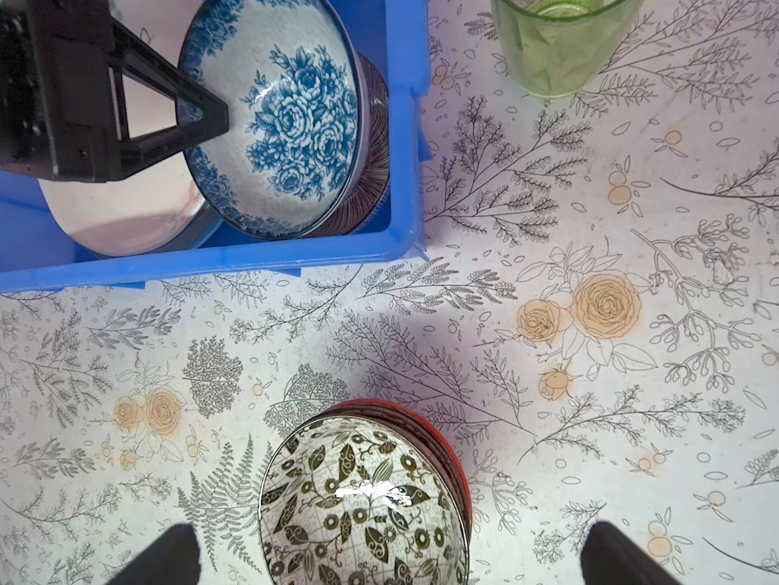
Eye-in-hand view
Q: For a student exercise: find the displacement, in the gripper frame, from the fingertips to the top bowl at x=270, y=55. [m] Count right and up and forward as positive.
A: [-0.067, +0.107, +0.214]
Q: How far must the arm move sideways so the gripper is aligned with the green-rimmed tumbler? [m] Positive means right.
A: +0.077
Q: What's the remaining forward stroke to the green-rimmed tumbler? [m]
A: 0.170
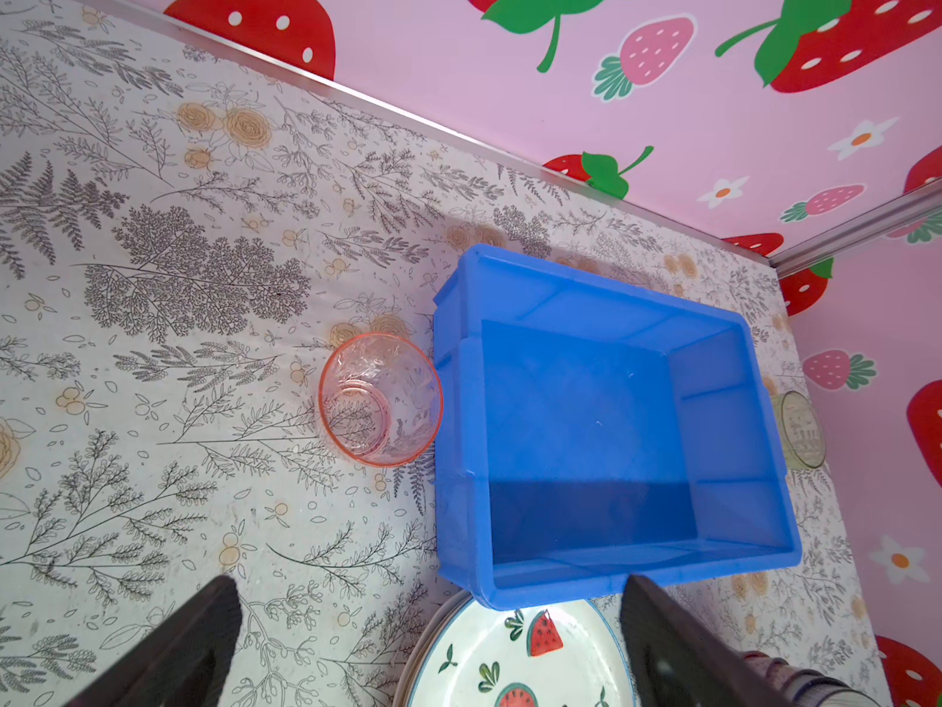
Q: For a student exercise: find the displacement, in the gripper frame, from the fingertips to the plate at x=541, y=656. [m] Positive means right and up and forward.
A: [+0.090, -0.248, +0.127]
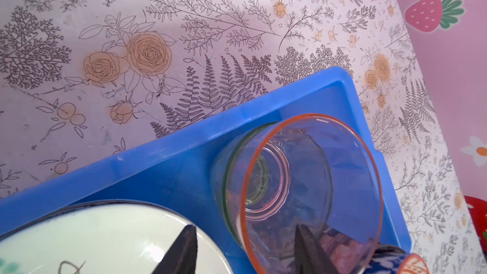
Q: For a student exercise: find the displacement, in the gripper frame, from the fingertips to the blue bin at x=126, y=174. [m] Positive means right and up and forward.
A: [-0.057, +0.015, +0.021]
